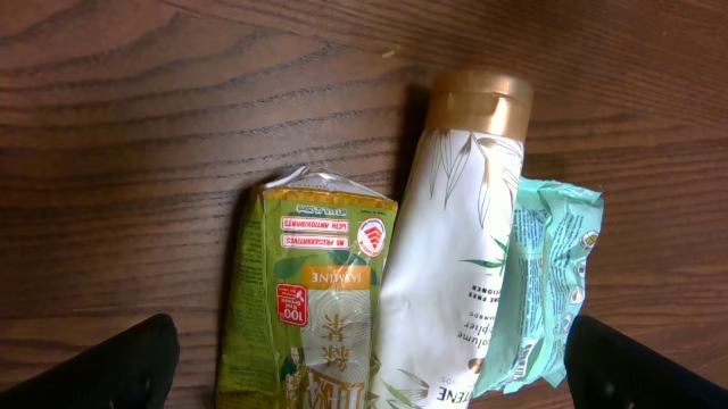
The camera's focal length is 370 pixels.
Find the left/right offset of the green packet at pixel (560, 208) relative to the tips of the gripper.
10.9 centimetres right
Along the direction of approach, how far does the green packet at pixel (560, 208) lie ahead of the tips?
Approximately 11.3 centimetres
